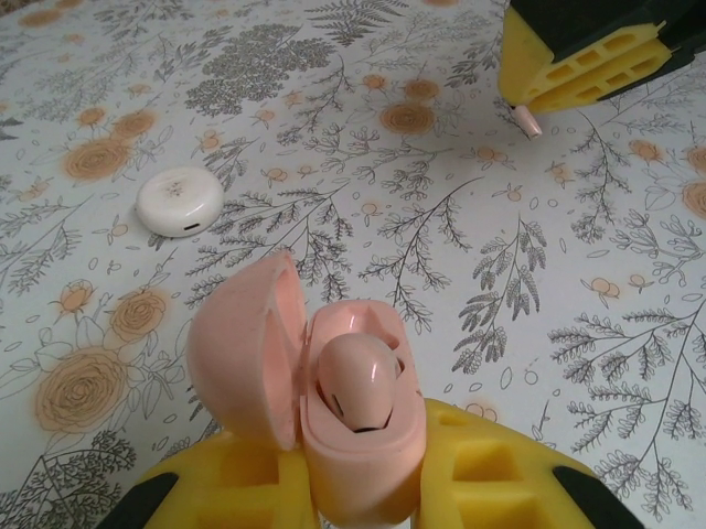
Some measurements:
Suppose I mirror this picture across its vertical axis. Would the white disc @ (179, 202) then appear on the right or left?

Right.

Does moving the white disc @ (179, 202) to the image centre require increasing its x-coordinate?

Yes.

